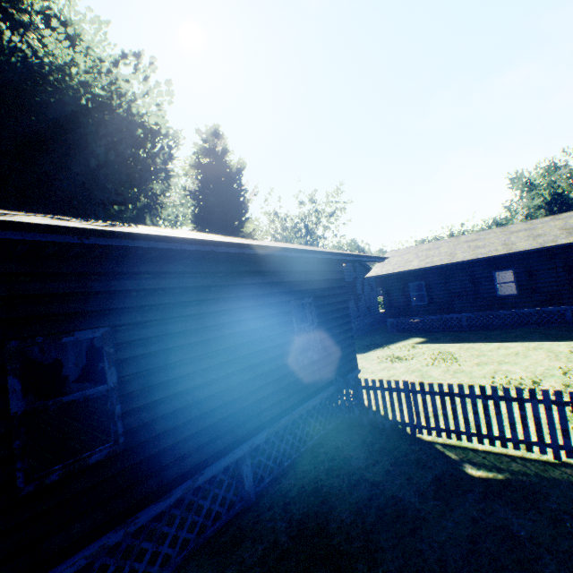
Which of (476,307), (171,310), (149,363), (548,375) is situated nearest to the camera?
(149,363)

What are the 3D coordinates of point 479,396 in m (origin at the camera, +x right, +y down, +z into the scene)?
(3.98, 2.26, 5.91)

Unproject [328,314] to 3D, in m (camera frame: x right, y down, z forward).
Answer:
(1.20, 0.82, 8.29)

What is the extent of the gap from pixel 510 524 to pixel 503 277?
28373 millimetres

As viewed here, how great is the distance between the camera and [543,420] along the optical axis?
6.61 metres

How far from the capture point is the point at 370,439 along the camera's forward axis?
6.88m

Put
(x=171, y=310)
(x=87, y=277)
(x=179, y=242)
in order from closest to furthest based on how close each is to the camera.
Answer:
(x=179, y=242)
(x=87, y=277)
(x=171, y=310)

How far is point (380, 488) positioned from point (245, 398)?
2897mm

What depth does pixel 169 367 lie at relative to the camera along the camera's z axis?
4387 mm

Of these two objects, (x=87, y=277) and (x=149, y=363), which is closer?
(x=87, y=277)

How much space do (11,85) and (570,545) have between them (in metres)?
20.2

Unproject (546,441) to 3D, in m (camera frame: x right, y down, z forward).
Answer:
(4.83, 2.88, 5.32)

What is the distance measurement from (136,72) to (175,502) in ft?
61.3

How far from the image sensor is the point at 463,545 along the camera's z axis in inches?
151

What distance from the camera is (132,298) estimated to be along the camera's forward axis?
13.5 ft

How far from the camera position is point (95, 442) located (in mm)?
6508

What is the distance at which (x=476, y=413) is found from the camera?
593 cm

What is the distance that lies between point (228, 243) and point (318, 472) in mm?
5005

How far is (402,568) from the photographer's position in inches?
143

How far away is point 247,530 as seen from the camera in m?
4.61

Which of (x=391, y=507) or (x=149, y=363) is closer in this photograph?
(x=149, y=363)

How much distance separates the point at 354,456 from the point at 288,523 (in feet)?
7.17

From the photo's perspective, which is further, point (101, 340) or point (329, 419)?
point (101, 340)
